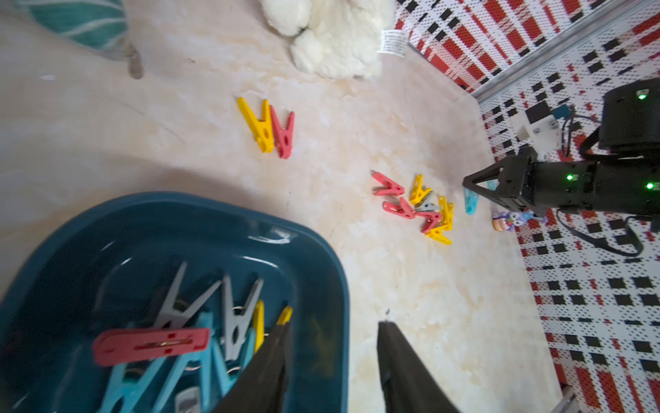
When the yellow peg @ x=257, y=317 and the red clothespin @ x=283, y=134 are compared, the object closer to the robot's fingertips is the yellow peg.
The vertical direction in the picture that takes the yellow peg @ x=257, y=317 to the yellow clothespin @ x=260, y=126 is up.
The gripper lines up with the yellow clothespin @ x=260, y=126 by moving to the left.
